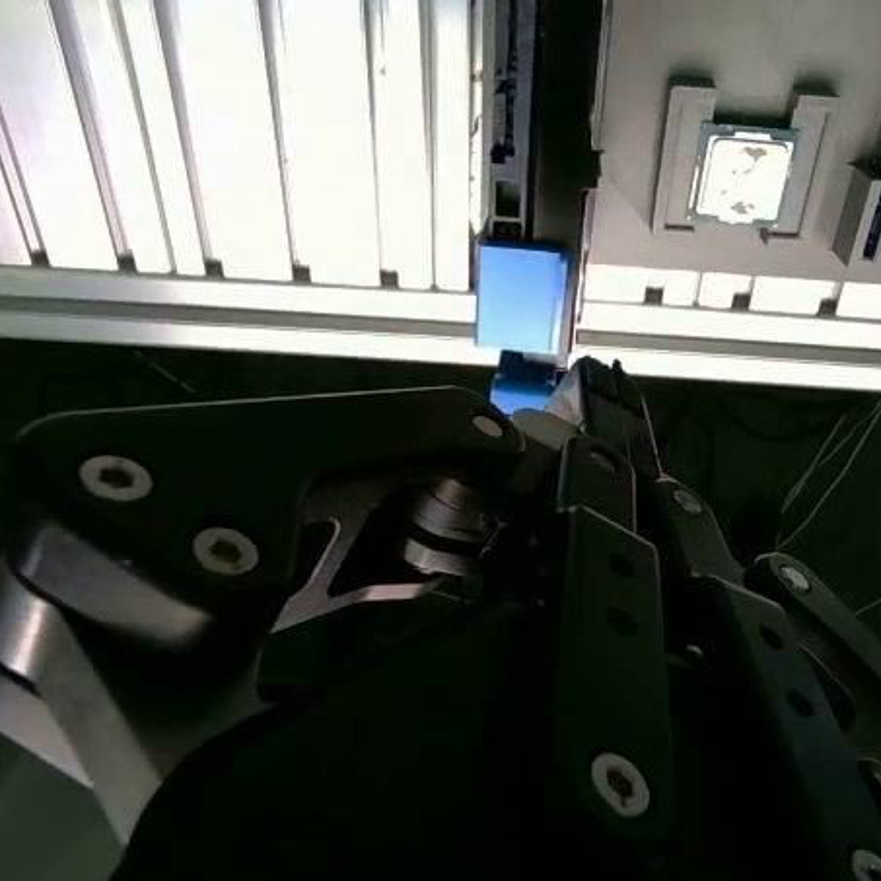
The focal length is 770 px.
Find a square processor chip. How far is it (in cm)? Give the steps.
Pixel: (741, 176)
Edge pixels: (735, 225), (749, 126)
Size in the image = sqrt((749 - 735)^2 + (225 - 126)^2) = 100 px
Real size: about 3.6 cm
Depth = focal length * real size / size in the image = 770 * 3.6 / 100 = 27.7 cm
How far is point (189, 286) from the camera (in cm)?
34.8
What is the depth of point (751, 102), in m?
0.292
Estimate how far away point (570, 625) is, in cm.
8.1
